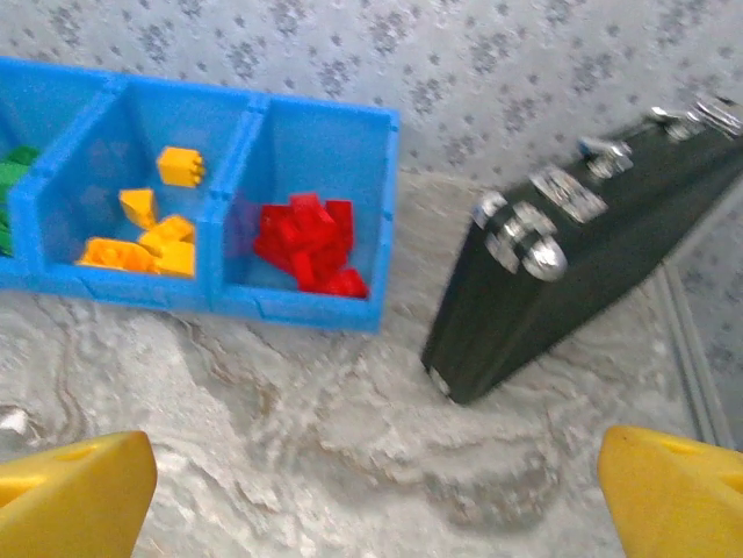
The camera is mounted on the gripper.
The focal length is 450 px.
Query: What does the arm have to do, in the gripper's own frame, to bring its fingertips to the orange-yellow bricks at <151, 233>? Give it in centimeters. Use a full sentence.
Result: In the gripper's frame, the offset from the fingertips to the orange-yellow bricks at <151, 233> is 23.0cm left, 8.4cm down and 37.6cm forward.
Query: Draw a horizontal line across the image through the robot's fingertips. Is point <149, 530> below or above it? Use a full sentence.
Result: In the image, point <149, 530> is below the robot's fingertips.
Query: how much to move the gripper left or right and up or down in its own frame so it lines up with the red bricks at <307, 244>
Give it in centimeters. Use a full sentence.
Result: In the end effector's frame, pointing the fingers straight at the red bricks at <307, 244> calls for a shift of 6.6cm left and 9.0cm down.
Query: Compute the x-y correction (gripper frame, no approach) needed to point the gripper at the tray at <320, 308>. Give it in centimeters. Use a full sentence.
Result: In the tool frame, pointing the fingers straight at the tray at <320, 308> calls for a shift of 4.6cm left and 12.1cm down.
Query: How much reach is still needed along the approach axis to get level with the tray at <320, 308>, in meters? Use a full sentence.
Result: Along the gripper's pointing direction, the tray at <320, 308> lies ahead of the fingertips by 0.280m.
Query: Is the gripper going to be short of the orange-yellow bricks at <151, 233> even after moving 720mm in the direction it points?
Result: No.
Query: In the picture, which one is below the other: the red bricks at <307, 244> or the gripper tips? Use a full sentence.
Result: The gripper tips appear below the red bricks at <307, 244> in the picture.
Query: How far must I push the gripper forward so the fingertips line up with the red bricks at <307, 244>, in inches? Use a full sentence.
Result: Along the gripper's pointing direction, the red bricks at <307, 244> lies ahead of the fingertips by 14.0in.
